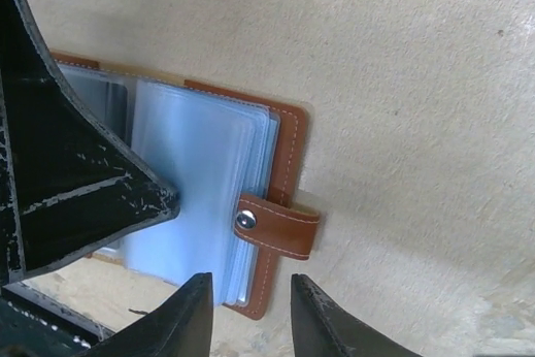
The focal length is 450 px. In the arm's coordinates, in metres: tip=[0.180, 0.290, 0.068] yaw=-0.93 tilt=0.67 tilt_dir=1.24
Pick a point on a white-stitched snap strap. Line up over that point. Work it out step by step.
White-stitched snap strap: at (279, 225)
Where the gripper would land: (296, 244)
Offset right in the image ≈ -0.007 m
Offset up in the image ≈ 0.008 m
Image right, in the arm's axes = (cos(yaw), sin(yaw)) = (cos(-0.93), sin(-0.93)) = (0.598, -0.802)
Image up, in the arm's axes = (-sin(yaw), cos(yaw)) = (0.802, 0.598)
Move = offset right × image right + offset up × image up = -0.007 × (0.598, -0.802) + 0.008 × (0.802, 0.598) = (0.002, 0.010) m
Goal = tip + move = (0.180, 0.290) + (0.002, 0.010) = (0.182, 0.300) m
Distance to move = √(0.002² + 0.010²) = 0.010 m
Lined up already (within 0.02 m)? 0.010 < 0.02, so yes
